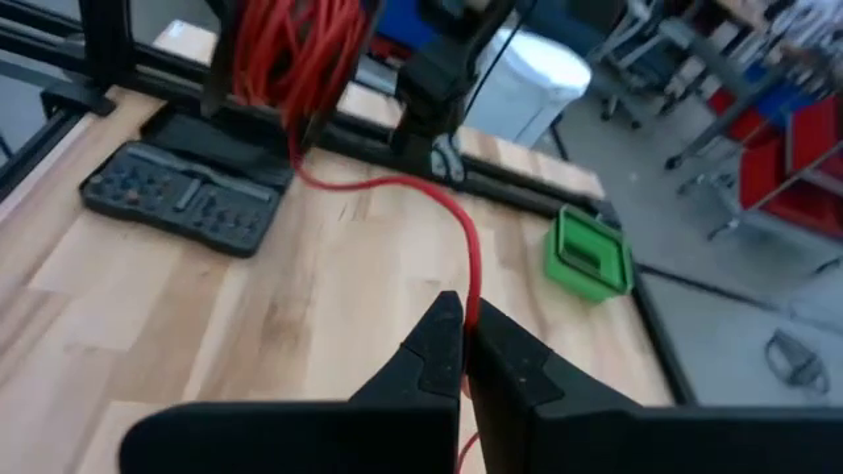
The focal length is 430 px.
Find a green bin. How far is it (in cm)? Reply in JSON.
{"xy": [586, 249], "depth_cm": 62.2}
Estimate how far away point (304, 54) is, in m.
0.122
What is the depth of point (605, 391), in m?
0.062
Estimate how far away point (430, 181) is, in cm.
60.5
